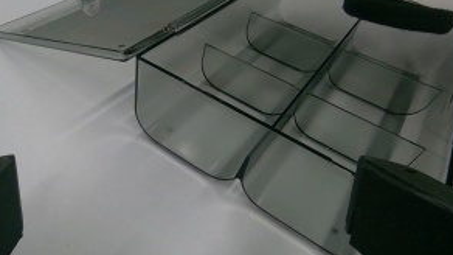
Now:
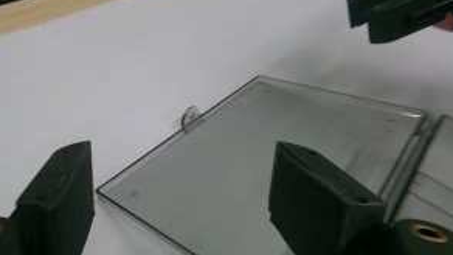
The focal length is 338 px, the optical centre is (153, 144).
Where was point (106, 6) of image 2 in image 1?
out of view
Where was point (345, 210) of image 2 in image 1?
on the gripper
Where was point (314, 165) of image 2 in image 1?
on the gripper
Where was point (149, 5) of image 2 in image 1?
out of view
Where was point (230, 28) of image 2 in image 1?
out of view
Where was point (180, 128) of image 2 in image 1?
out of view
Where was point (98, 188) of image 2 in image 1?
out of view
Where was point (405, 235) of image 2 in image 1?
on the gripper
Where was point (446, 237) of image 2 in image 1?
on the gripper
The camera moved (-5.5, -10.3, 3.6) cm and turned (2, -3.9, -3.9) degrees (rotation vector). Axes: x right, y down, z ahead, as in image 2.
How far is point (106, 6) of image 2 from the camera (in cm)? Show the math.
In image 1: out of view, so can't triangulate
Depth by eye ≈ 37.2 cm
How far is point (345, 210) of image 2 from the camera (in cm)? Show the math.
In image 1: it moves with the camera, so can't triangulate
Depth by eye ≈ 6.9 cm
